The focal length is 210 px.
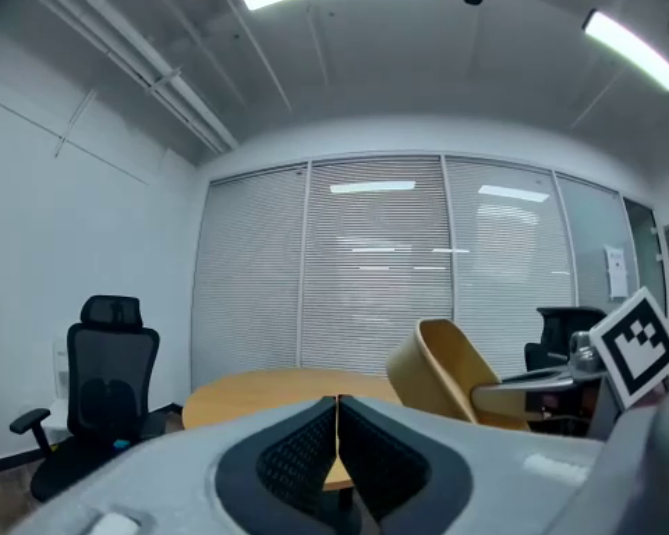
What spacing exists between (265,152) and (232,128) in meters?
0.713

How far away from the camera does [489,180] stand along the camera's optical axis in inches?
55.79

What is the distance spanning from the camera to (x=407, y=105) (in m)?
1.700

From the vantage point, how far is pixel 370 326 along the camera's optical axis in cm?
138.7

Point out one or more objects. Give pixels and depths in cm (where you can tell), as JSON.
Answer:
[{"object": "container", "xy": [449, 371]}, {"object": "table", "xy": [276, 393], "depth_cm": 83.3}]

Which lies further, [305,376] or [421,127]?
[421,127]

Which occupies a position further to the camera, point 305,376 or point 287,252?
point 287,252

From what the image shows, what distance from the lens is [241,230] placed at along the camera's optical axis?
1.780 meters

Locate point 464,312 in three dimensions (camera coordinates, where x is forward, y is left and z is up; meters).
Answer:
(1.266, -0.891, -0.293)

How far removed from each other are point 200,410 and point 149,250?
5.158 ft

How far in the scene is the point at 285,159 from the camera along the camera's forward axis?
182.7 centimetres

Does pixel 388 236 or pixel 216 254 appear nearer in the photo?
pixel 388 236

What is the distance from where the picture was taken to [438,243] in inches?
55.35

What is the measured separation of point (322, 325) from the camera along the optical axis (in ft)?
4.783

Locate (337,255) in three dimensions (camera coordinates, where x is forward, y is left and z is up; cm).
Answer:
(154.1, -2.5, 8.8)

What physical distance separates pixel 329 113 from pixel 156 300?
2.312m

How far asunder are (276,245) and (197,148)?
1700 millimetres

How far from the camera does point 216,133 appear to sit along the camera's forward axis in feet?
5.999
